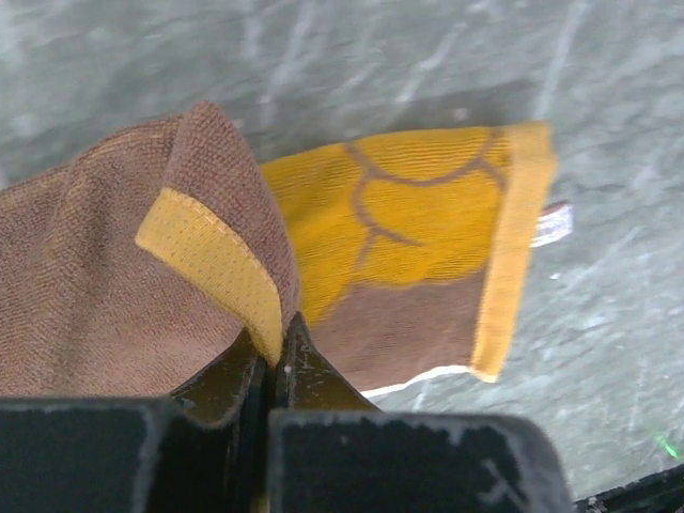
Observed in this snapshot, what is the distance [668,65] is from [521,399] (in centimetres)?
18.9

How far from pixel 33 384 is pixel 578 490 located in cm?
39.9

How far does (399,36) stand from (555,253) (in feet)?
0.437

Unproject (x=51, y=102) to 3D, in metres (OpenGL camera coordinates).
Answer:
(-0.089, 0.047, -0.133)

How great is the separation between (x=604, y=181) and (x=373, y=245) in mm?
112

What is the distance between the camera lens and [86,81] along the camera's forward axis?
5.25 inches

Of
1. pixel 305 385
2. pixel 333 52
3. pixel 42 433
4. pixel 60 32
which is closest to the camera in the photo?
pixel 42 433

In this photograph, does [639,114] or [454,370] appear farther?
[454,370]

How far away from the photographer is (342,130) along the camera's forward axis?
166 millimetres

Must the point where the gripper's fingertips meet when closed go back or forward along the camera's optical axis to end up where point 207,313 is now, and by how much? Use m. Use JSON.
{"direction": "forward", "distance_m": 0.021}

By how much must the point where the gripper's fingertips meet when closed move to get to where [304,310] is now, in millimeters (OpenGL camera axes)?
(3, -4, -47)

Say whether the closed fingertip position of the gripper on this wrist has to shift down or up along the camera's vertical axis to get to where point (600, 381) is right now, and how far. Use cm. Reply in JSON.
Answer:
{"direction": "down", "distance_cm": 6.0}

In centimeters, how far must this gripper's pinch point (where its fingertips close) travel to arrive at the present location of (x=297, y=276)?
1.6

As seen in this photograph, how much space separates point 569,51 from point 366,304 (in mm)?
124

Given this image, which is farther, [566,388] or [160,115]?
[566,388]

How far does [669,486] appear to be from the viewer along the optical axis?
0.411 m

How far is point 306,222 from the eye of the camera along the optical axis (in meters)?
0.171

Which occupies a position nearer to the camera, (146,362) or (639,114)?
(146,362)

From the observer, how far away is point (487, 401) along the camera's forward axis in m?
0.280

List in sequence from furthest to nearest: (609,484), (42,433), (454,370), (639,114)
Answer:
(609,484) → (454,370) → (639,114) → (42,433)

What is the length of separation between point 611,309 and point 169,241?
0.249 m

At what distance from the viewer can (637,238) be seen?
242mm

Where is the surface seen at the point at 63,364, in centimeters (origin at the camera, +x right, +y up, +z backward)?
(-10.5, -4.1, -16.4)

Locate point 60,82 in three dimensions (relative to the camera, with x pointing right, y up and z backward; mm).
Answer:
(-85, 52, -131)

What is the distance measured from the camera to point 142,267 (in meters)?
0.157

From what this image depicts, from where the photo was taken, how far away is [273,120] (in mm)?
157

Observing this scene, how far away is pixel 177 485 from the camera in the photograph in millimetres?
36
